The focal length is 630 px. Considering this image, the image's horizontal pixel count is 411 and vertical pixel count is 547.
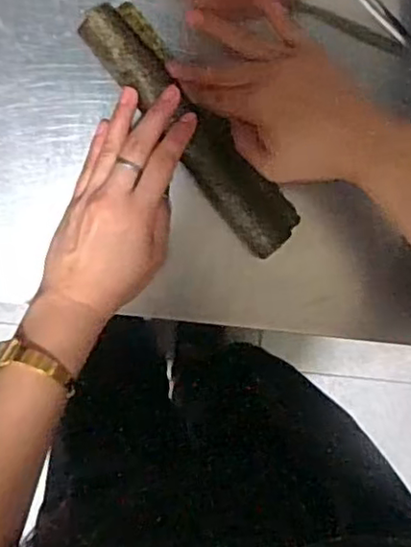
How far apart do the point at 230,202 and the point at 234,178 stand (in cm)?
1.7

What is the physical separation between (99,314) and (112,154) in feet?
0.357

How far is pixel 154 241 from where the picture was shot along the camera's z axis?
44.1 cm

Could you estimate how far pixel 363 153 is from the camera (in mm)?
401

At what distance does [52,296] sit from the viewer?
42.0 cm

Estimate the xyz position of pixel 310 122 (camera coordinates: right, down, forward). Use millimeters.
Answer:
(68, -98, 407)

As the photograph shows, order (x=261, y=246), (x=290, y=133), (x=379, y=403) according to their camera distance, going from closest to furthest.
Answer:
(x=290, y=133)
(x=261, y=246)
(x=379, y=403)

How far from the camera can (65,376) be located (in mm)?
399

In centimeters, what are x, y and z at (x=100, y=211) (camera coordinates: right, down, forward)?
(-6.9, -4.1, 42.0)

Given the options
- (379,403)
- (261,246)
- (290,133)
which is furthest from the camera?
(379,403)

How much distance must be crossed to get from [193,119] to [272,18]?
8.5 centimetres

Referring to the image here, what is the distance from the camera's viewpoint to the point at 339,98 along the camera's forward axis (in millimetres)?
418

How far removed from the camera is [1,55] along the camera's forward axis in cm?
45.0

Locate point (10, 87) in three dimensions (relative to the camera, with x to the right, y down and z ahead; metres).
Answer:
(-0.137, -0.131, 0.453)

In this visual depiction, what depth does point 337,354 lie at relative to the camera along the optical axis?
4.126ft

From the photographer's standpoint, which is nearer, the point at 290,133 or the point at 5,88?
the point at 290,133

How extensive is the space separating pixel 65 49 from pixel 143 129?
0.289 ft

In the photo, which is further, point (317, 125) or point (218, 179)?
point (218, 179)

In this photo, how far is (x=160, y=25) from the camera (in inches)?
18.04

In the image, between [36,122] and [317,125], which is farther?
[36,122]

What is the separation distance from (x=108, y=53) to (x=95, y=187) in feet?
0.306

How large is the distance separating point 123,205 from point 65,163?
0.237 ft

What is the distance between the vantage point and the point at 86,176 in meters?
0.443
